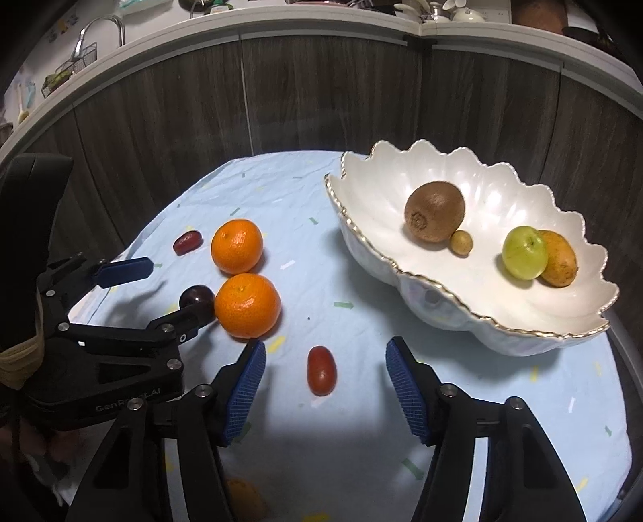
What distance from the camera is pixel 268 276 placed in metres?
0.205

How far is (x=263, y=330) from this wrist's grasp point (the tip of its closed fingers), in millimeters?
48

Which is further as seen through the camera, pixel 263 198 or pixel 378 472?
pixel 263 198

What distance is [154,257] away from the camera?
0.225 m

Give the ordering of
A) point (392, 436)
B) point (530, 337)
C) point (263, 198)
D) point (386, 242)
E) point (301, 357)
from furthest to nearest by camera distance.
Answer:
1. point (263, 198)
2. point (386, 242)
3. point (301, 357)
4. point (392, 436)
5. point (530, 337)

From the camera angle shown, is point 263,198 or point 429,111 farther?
point 429,111

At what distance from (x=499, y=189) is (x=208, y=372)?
0.366m

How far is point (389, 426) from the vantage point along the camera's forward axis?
119mm

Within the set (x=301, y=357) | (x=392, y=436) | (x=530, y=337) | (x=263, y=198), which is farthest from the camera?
(x=263, y=198)

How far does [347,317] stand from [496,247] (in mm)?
181

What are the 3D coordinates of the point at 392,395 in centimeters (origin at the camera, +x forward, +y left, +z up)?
(13.2, -4.0, -7.1)

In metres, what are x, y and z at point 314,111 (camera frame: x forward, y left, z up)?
(0.470, 0.024, 0.373)

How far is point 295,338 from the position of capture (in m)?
0.164

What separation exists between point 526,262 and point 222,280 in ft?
0.862

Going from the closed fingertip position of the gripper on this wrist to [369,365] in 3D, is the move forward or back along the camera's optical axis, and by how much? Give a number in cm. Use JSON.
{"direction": "forward", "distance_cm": 1.9}

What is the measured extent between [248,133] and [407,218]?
1.416ft

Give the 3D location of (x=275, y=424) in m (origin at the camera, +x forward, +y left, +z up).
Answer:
(0.122, 0.028, -0.084)

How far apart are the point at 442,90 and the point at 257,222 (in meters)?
0.553

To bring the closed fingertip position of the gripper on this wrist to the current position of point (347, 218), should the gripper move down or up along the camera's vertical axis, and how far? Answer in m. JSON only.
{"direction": "up", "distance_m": 0.069}

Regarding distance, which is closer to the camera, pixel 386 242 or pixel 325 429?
pixel 325 429

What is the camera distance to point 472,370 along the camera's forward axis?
13.7cm

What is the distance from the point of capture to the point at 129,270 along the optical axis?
14.9 cm

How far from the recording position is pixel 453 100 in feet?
1.340

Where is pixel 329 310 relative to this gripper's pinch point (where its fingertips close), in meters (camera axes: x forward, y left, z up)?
(0.051, -0.002, 0.011)

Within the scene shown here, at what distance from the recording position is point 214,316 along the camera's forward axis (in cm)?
16.5

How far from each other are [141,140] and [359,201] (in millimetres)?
498

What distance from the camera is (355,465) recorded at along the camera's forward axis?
0.103m
